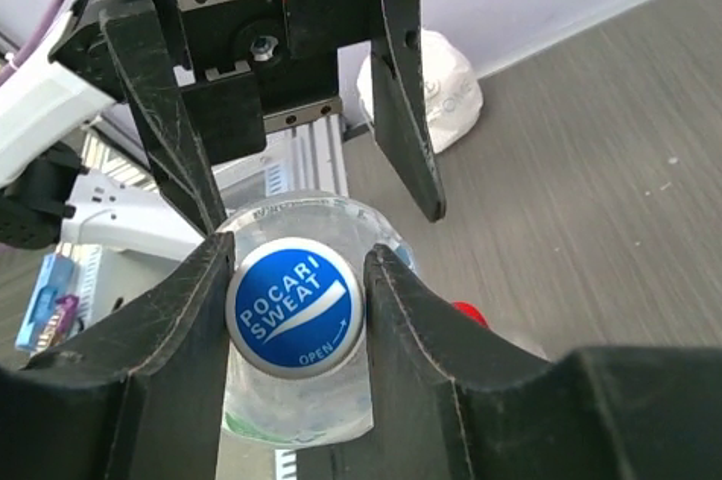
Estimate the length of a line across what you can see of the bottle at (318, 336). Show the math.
Actual size ≈ 6.6 cm
Opposite edges: (316, 191), (320, 443)
Size in the image = √((320 − 316)² + (443 − 191)²) = 252 px
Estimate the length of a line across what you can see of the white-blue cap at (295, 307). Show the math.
Actual size ≈ 3.0 cm
Opposite edges: (295, 237), (295, 377)
Size in the image = 377 − 237 = 140 px
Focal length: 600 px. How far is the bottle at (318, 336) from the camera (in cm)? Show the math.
Distance from the camera = focal length × actual size ÷ size in the image = 600 × 6.6 ÷ 252 = 15.7 cm
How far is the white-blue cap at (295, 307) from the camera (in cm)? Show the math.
Distance from the camera = focal length × actual size ÷ size in the image = 600 × 3.0 ÷ 140 = 12.9 cm
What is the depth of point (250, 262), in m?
0.13
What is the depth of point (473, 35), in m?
0.81
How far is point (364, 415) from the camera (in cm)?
14.9
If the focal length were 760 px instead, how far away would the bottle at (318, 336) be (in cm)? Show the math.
Distance from the camera = focal length × actual size ÷ size in the image = 760 × 6.6 ÷ 252 = 19.9 cm
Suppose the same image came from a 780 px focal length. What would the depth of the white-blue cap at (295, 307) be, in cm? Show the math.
Distance from the camera = focal length × actual size ÷ size in the image = 780 × 3.0 ÷ 140 = 16.7 cm
